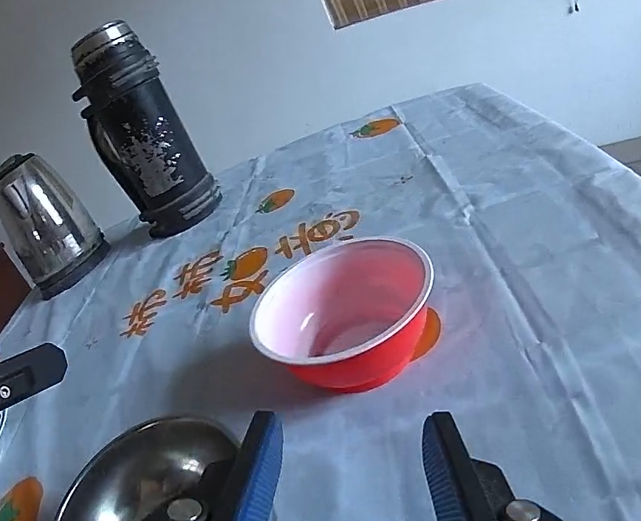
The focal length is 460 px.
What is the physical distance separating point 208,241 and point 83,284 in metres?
0.272

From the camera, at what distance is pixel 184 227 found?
0.657 metres

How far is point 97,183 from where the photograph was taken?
202.9 cm

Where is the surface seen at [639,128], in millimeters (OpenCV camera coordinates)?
(1528, -689, 1751)

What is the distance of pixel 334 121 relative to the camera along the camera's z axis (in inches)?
73.64

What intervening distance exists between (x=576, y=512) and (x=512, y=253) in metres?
0.205

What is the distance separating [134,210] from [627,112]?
2433mm

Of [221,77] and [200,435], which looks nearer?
[200,435]

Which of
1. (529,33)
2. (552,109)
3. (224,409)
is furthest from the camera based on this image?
(552,109)

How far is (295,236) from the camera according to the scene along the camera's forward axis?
48.3 cm

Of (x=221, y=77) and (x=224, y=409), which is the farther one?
(x=221, y=77)

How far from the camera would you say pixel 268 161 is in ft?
2.575

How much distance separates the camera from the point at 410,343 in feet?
0.824

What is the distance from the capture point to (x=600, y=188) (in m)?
0.342

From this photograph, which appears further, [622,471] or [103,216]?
[103,216]

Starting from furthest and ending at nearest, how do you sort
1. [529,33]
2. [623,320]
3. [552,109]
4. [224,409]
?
[552,109], [529,33], [224,409], [623,320]

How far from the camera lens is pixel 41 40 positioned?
163.7 cm

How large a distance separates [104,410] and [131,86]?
0.430m

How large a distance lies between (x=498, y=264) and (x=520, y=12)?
178.1cm

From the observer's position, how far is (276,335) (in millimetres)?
285

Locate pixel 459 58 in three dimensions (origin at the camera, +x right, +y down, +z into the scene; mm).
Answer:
(562, -854, 1702)

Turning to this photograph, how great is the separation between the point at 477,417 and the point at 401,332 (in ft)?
0.201

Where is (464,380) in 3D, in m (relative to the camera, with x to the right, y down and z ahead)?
(0.082, 0.068, 0.243)
